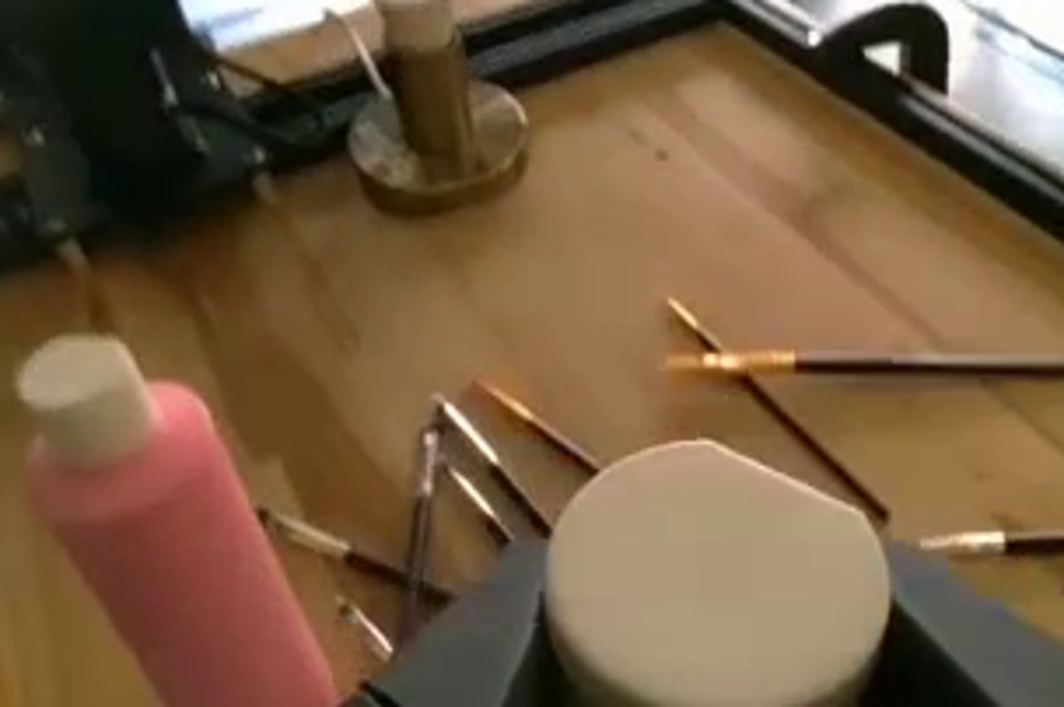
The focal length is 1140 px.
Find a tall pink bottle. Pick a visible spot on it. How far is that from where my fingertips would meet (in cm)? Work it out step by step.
Where the fingertips would meet: pixel (717, 578), depth ≈ 10.9 cm
Tall pink bottle: pixel (131, 467), depth ≈ 28.3 cm
Forward = object depth - fingertip depth = 28.3 - 10.9 = 17.4 cm
Right of the fingertips ≈ -13.0 cm
Down from the fingertips ≈ 0.2 cm
Straight-line distance = √(forward² + right² + down²) = √(17.4² + (-13.0)² + 0.2²) = 21.7 cm
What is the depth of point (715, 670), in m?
0.081
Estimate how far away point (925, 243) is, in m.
0.543
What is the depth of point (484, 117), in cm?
62.6
